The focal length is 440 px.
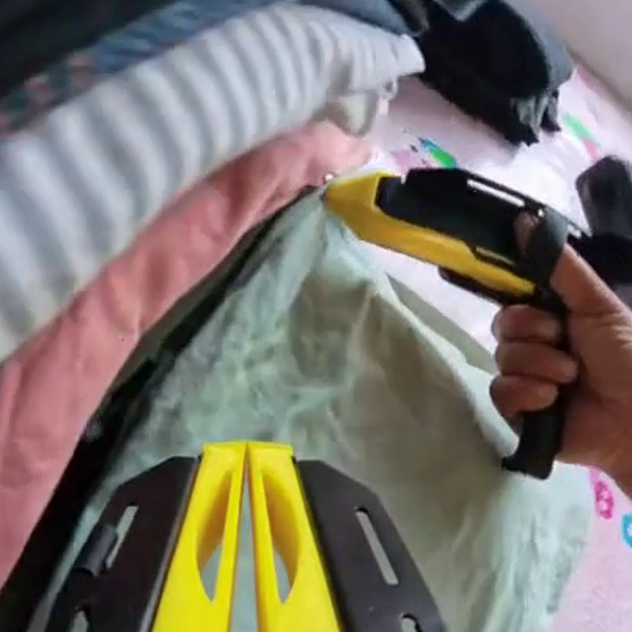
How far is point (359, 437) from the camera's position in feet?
0.79

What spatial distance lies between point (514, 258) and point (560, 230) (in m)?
0.03

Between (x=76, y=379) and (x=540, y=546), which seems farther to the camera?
(x=540, y=546)

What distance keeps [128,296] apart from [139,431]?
0.09 m

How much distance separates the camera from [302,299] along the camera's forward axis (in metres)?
0.28

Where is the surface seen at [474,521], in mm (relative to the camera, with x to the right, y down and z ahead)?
(101, 116, 244)

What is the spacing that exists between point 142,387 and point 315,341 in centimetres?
10.1

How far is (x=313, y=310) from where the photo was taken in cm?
27.2

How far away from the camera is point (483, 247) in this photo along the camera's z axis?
8.31 inches

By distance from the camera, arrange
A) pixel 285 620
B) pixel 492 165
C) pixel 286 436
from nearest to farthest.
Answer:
pixel 285 620 → pixel 286 436 → pixel 492 165

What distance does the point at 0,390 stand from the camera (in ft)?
0.38

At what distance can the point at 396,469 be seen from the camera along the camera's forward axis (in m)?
0.24

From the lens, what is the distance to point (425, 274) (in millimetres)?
441

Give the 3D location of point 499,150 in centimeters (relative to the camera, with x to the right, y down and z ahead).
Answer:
(30.2, -28.4, 71.0)

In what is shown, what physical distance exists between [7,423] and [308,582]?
10.8 centimetres

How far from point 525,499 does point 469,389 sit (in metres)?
0.09

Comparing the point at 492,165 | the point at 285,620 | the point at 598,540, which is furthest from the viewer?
the point at 492,165

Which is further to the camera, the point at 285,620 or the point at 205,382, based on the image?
the point at 205,382

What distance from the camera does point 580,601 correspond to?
350mm

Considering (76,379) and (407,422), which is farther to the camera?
(407,422)

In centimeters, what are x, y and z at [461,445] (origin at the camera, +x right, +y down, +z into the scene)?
(9.3, 7.5, 26.6)

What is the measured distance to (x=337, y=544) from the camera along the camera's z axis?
0.08 metres

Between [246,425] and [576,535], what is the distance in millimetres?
283
